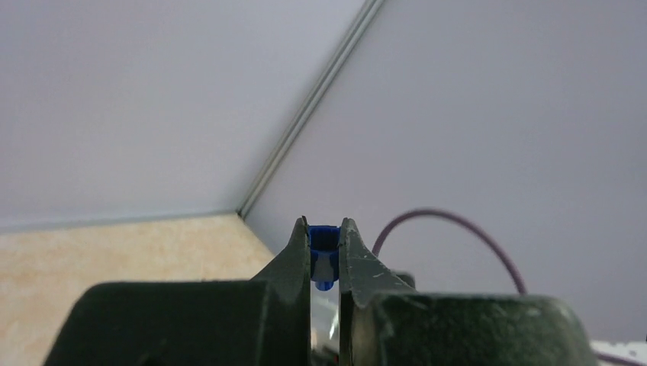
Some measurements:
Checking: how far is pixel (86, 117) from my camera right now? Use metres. 0.499 metres
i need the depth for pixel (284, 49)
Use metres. 0.712 metres
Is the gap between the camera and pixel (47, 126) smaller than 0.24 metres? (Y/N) N
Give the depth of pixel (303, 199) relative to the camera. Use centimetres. 90.8 centimetres
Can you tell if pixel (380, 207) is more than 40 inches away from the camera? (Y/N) N
